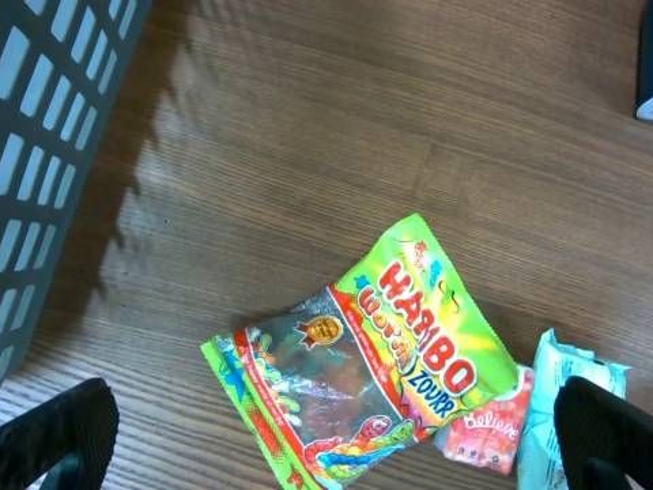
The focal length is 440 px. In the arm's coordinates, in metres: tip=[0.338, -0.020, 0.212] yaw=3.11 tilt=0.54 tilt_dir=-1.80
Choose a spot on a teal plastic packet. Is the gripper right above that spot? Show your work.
Teal plastic packet: at (562, 361)
Spot straight below the gripper: (300, 318)
Error right in the picture ≈ 0.182 m
Error up in the picture ≈ -0.029 m
Picture right, in the arm's axes = (cos(yaw), sin(yaw)) = (cos(3.11), sin(3.11)) = (-1.000, 0.032)
Picture up, in the arm's axes = (-sin(yaw), cos(yaw)) = (-0.032, -1.000)
Move = error right × picture right + error up × picture up = 0.182 × (-1.000, 0.032) + (-0.029) × (-0.032, -1.000) = (-0.181, 0.035) m
Target = tip + move = (0.338, -0.020) + (-0.181, 0.035) = (0.157, 0.015) m
Length of the move = √((-0.181)² + 0.035²) = 0.184 m
Lined up (within 0.02 m)? 0.184 ≥ 0.02, so no
